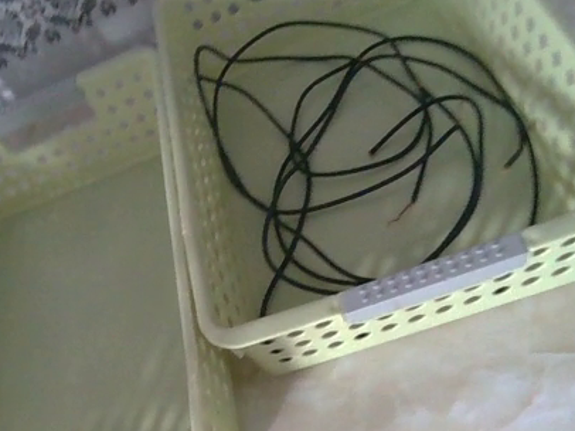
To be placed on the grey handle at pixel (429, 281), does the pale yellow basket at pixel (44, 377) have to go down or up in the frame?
up
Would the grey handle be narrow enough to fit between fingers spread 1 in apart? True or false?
true
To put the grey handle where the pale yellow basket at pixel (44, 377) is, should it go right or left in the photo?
left
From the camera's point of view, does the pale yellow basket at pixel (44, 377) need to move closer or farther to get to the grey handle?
closer
